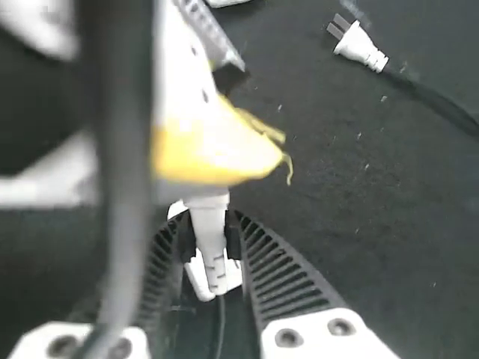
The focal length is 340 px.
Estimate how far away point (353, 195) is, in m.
0.221
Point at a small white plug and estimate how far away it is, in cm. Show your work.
Location: (355, 45)
Endpoints: (326, 28), (384, 53)
Apparent span = √((384 − 326)² + (53 − 28)²) = 63 px
True span ≈ 4.9 cm
Distance from the camera = focal length × true span ÷ apparent span = 340 × 4.9 ÷ 63 = 26.4 cm
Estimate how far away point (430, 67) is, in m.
0.282
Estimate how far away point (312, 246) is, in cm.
20.2
